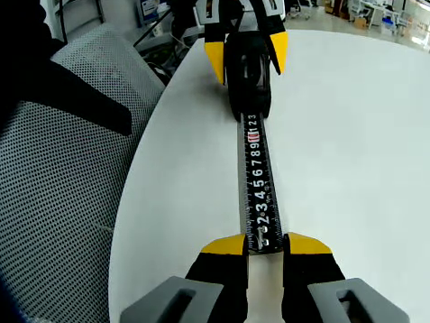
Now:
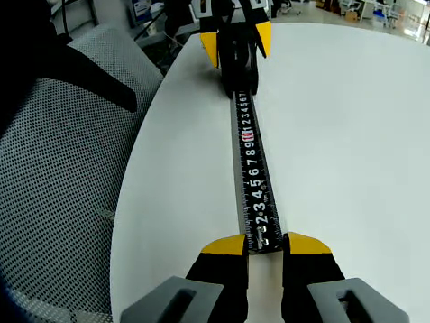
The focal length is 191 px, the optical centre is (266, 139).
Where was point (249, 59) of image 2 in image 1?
[261, 76]
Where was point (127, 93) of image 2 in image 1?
[122, 108]
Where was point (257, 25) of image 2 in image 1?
[272, 36]
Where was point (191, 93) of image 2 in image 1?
[194, 108]
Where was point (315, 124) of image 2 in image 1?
[331, 154]
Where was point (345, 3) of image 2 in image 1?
[354, 9]
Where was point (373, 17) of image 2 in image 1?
[382, 24]
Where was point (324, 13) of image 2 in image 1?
[334, 18]
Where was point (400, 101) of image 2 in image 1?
[419, 125]
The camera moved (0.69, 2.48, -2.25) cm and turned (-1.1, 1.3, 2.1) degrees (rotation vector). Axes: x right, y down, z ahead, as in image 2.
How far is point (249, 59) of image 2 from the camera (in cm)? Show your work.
In image 1: (261, 76)
Lens distortion: too large to triangulate
Depth ≈ 21.9 cm
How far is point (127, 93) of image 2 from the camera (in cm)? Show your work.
In image 1: (122, 108)
Lens distortion: too large to triangulate
Depth ≈ 17.8 cm
